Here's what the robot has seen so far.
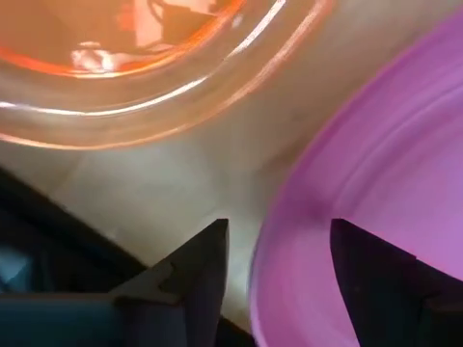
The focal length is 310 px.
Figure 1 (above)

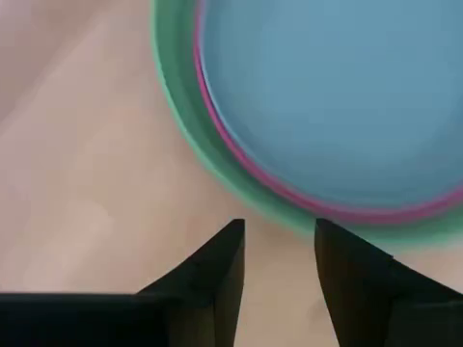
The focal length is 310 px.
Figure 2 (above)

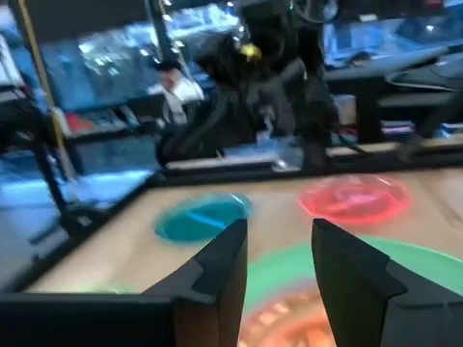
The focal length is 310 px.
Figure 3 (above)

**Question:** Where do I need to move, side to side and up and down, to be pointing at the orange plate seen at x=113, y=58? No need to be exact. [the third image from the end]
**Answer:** 2 in left; 2 in up

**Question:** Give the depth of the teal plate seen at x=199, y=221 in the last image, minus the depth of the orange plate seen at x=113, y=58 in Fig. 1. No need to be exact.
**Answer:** 16 in

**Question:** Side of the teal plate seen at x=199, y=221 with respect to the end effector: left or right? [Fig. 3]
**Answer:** left

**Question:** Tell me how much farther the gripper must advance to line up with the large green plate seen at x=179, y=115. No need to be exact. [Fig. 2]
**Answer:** 3 in

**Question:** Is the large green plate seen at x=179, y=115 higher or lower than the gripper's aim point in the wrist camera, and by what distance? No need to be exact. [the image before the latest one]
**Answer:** 1 in up

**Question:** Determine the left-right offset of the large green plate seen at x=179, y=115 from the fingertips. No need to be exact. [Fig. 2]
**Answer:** 2 in left

